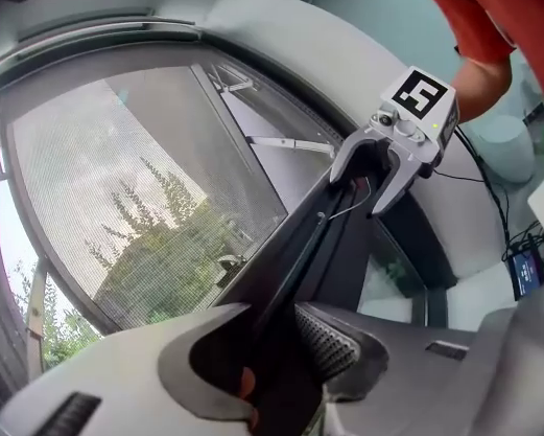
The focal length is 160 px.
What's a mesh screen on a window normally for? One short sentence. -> It lets air in while keeping insects out.
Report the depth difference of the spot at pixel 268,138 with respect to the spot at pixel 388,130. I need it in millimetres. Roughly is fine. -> 362 mm.
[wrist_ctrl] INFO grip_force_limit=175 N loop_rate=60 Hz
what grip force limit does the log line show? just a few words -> 175 N
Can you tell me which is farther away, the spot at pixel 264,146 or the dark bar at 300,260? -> It would be the spot at pixel 264,146.
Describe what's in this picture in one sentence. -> A wide-angle view from a gripper at a window with a mesh screen and greenery outside, with another grey gripper carrying a black-and-white marker reaching in near a person in red.
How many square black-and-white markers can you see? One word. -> One
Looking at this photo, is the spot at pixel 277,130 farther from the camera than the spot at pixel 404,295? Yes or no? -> No.
